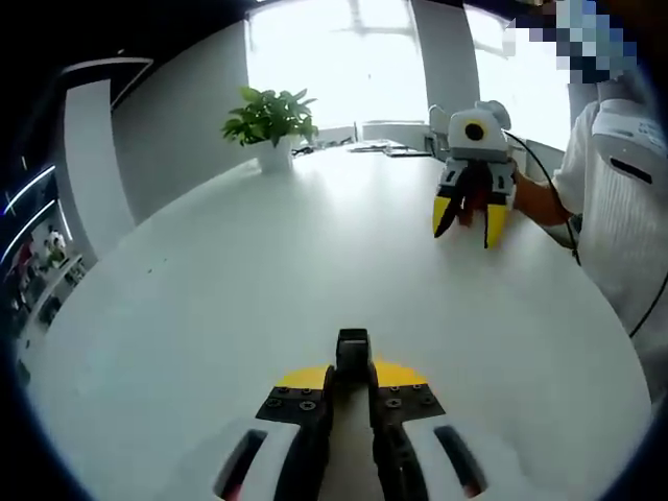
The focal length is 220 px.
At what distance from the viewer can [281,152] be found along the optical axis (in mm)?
719

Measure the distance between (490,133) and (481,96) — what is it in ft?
7.643

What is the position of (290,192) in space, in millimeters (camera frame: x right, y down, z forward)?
(-118, -156, 465)

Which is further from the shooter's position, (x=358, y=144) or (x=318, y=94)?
(x=318, y=94)

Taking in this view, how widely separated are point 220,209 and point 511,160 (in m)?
0.577

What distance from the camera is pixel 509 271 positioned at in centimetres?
17.9

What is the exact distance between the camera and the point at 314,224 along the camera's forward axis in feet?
1.004

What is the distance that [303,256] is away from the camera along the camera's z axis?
0.244 meters

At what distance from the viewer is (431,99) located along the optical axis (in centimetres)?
156.7

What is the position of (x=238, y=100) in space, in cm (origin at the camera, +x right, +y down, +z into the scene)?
(-102.6, -157.7, 154.1)

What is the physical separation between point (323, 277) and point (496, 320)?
0.519 feet

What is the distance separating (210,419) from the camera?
0.099 meters

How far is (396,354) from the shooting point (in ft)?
0.441

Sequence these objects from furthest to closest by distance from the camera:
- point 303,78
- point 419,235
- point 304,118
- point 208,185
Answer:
1. point 303,78
2. point 208,185
3. point 304,118
4. point 419,235

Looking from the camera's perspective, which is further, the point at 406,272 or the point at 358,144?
the point at 358,144

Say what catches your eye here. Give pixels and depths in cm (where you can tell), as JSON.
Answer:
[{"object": "white table", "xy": [230, 282], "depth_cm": 21.9}, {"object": "potted plant", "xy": [269, 121], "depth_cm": 61.9}, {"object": "white shirt", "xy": [626, 210]}]

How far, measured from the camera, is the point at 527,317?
0.132 metres

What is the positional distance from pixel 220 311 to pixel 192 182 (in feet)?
7.814
